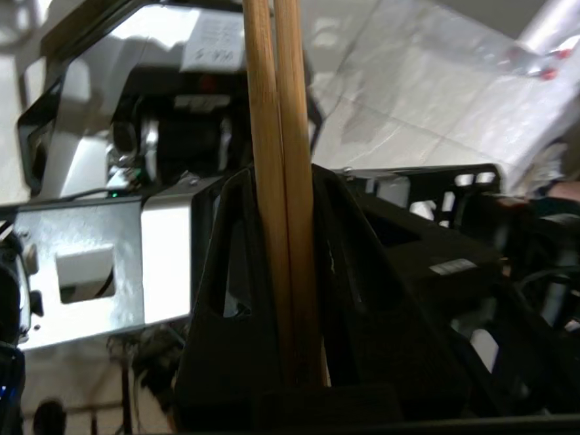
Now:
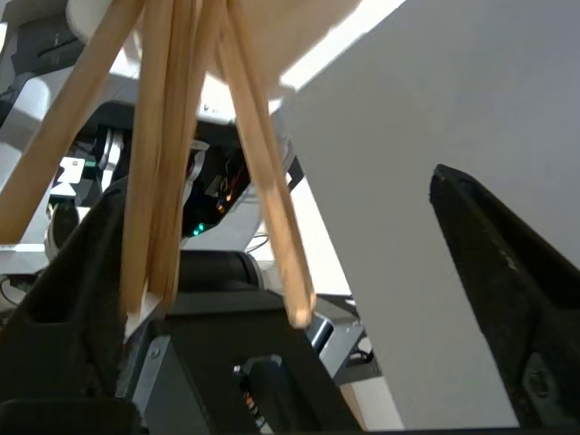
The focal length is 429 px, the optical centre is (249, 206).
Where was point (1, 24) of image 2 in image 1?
[40, 59]
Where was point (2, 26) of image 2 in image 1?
[41, 60]
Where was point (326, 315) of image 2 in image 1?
[370, 180]
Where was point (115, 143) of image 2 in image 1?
[150, 123]
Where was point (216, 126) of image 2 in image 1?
[229, 75]
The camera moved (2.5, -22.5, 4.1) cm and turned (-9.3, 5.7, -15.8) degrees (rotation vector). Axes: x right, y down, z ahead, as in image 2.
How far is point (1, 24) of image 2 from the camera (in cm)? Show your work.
Same point in image 1: (40, 59)
Lens distortion: small
With the camera's turn undone = (40, 59) rotated by (9.3, -5.7, 15.8) degrees = (30, -101)
Disparity in y = -101 - 24 = -125 px
Pixels from centre = -101 - 206 = -307 px
Depth = (focal length · move down - pixels from centre · move ahead) / disparity = (429 · (-22.5) - (-307) · 4.1) / (-125) = (-9652.5 - (-1258.7)) / (-125) = -8393.8 / (-125) = 67.2 cm
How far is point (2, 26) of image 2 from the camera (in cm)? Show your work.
Same point in image 1: (41, 60)
Lens distortion: small
With the camera's turn undone = (41, 60) rotated by (9.3, -5.7, 15.8) degrees = (31, -100)
Disparity in y = -100 - 26 = -126 px
Pixels from centre = -100 - 206 = -306 px
Depth = (focal length · move down - pixels from centre · move ahead) / disparity = (429 · (-22.5) - (-306) · 4.1) / (-126) = (-9652.5 - (-1254.6)) / (-126) = -8397.9 / (-126) = 66.6 cm
